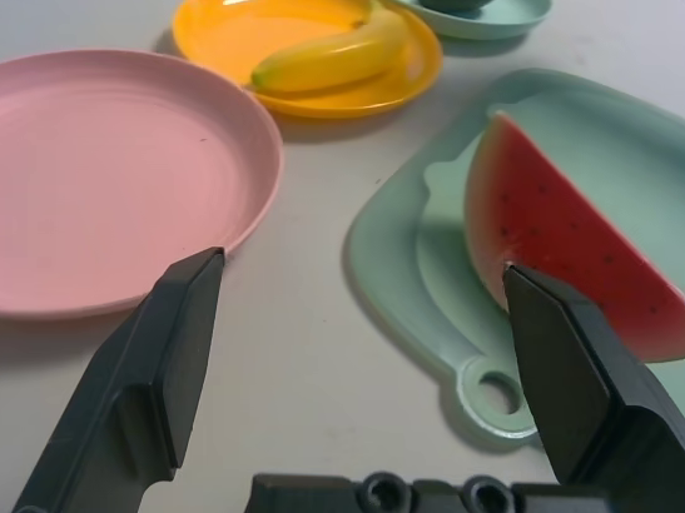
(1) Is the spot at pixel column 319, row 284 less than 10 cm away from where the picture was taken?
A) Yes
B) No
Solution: B
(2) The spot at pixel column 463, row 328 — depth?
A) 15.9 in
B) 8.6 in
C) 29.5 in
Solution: B
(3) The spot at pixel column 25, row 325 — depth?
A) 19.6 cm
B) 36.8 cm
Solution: A
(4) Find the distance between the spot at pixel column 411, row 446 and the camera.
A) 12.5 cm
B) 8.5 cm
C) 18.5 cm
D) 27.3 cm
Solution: C
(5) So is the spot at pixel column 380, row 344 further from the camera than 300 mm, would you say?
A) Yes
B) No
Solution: B
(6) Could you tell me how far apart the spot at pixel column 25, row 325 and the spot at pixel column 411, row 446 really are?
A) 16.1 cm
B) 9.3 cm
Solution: A
